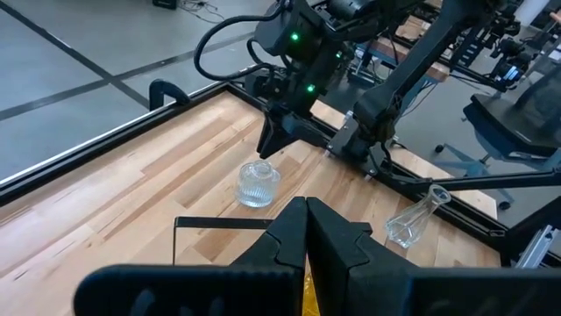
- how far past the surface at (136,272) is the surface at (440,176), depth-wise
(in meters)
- 0.692 meters
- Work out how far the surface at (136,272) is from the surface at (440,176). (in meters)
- 0.812 meters
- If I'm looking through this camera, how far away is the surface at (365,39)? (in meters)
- 0.381 meters
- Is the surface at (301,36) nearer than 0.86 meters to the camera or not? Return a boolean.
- True
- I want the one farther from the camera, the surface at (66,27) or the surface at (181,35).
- The surface at (181,35)
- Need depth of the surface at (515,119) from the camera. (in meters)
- 2.018 meters
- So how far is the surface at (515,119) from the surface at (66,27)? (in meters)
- 3.618 meters
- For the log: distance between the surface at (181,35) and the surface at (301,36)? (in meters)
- 2.914 meters
